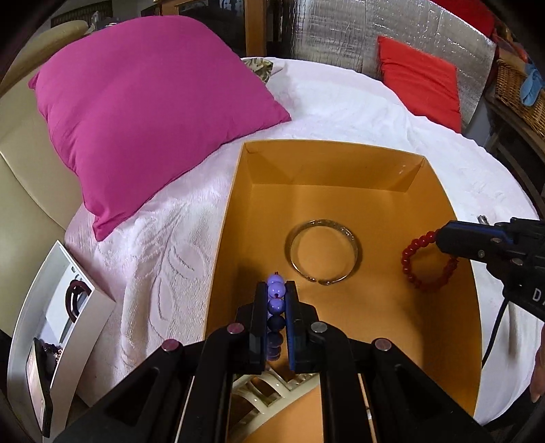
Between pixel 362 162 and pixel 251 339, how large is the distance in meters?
0.195

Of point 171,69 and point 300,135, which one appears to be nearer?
point 171,69

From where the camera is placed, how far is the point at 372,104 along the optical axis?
39.0cm

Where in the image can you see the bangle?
(323, 250)

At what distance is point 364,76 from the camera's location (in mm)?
448

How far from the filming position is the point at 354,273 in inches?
6.75

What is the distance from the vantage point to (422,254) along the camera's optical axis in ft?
0.564

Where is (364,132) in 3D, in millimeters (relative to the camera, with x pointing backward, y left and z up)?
(-335, -176, 193)

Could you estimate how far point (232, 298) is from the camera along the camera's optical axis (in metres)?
0.154

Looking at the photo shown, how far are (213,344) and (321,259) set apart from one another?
131 millimetres

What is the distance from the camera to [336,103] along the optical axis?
0.405 metres

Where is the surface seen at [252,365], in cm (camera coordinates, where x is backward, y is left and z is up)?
(-6.5, 0.7, -4.8)

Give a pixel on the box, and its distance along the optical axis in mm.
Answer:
(337, 151), 187 mm

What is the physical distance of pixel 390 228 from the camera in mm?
195

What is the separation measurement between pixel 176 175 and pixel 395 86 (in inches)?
31.40

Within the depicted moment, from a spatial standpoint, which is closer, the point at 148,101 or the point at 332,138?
the point at 148,101

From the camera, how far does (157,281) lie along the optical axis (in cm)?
17.4

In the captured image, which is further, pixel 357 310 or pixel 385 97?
pixel 385 97

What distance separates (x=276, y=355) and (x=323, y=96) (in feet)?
1.669

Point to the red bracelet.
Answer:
(426, 260)
